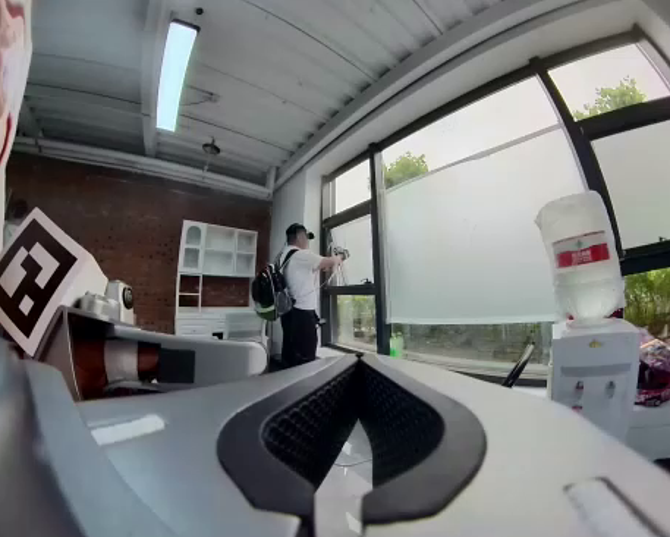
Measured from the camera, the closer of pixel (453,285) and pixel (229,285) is pixel (453,285).
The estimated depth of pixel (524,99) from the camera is 3.1 feet.
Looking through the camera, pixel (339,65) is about 4.6 feet away.
